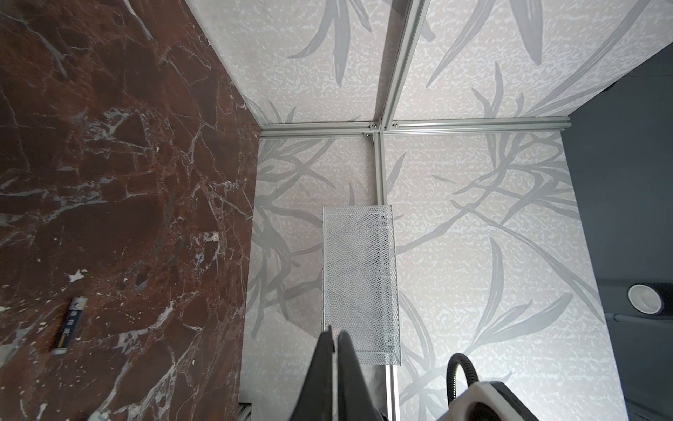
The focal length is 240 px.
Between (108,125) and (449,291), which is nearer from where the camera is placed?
(108,125)

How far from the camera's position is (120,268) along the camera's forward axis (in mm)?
263

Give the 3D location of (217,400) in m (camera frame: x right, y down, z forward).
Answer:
(-0.228, 0.345, 0.457)

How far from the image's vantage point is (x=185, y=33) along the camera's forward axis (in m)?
0.373

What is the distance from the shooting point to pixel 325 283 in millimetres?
563

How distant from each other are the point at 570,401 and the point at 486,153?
63.9 centimetres

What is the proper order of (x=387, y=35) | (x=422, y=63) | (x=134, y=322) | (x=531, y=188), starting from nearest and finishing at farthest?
(x=134, y=322), (x=387, y=35), (x=422, y=63), (x=531, y=188)

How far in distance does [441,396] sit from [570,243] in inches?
21.22

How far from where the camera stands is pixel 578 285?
2.121ft

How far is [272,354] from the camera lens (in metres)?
0.639

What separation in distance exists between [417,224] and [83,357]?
0.686 m

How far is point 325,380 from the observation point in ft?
0.224

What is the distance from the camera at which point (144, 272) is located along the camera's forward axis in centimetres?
29.5

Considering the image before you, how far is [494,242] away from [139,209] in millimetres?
805

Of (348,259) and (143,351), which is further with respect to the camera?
(348,259)

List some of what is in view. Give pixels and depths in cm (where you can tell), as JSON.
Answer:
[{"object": "marble", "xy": [69, 325], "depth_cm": 20.8}, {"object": "white mesh basket", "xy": [358, 277]}]

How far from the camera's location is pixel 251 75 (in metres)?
0.576

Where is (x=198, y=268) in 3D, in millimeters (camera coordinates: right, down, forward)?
(-234, 95, 405)
